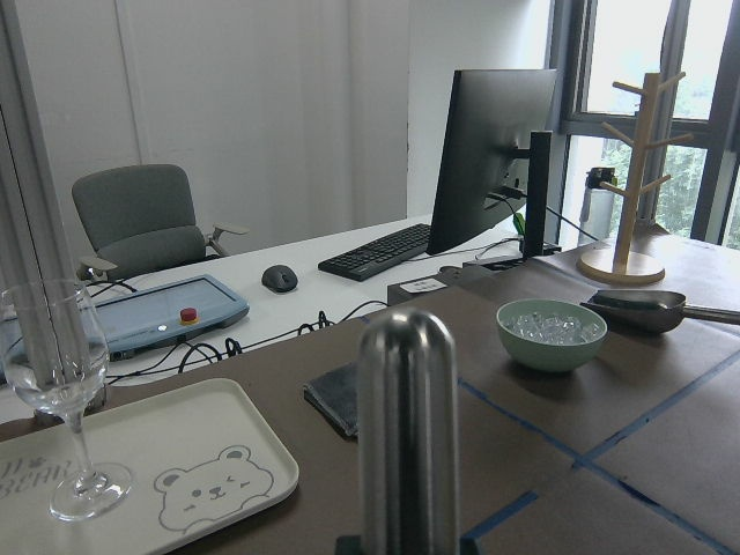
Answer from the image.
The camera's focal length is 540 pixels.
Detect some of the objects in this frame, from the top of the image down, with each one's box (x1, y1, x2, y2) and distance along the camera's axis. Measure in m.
black computer monitor: [427, 69, 556, 258], 1.036 m
wooden mug tree: [577, 72, 693, 284], 0.988 m
gray office chair: [72, 164, 247, 280], 2.041 m
black keyboard: [318, 224, 430, 281], 1.328 m
black computer mouse: [261, 265, 298, 293], 1.207 m
clear wine glass: [0, 280, 132, 521], 0.417 m
metal scoop: [582, 289, 740, 333], 0.742 m
green bowl: [496, 298, 607, 372], 0.636 m
dark gray cloth: [303, 363, 357, 437], 0.606 m
beige bear tray: [0, 379, 298, 555], 0.530 m

